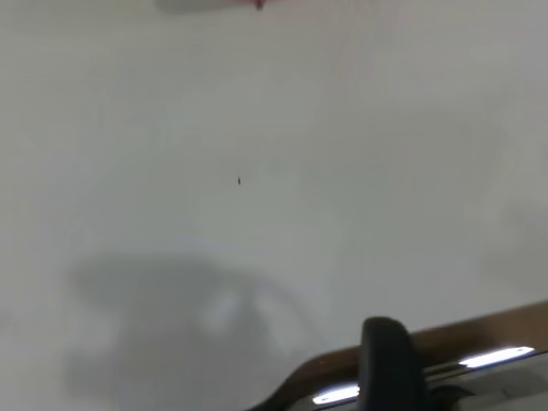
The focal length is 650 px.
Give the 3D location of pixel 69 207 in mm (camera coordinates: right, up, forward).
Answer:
(-140, -1, 446)

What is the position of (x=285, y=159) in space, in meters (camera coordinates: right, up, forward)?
(0.008, 0.033, 0.466)

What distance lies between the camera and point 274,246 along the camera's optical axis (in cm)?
46.0

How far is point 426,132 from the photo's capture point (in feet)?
1.576

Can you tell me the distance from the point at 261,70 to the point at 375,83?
8.4cm

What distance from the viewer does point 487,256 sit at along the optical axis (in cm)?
47.7

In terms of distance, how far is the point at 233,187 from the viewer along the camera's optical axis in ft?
1.510

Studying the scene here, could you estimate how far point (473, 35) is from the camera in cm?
49.1

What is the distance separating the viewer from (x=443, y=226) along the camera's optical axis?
0.475 m

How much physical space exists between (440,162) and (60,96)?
0.273 meters

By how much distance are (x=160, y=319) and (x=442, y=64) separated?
27.4cm

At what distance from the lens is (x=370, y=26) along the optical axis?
482 mm

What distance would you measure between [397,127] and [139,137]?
0.185 metres

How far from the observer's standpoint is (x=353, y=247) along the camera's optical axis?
0.466 meters
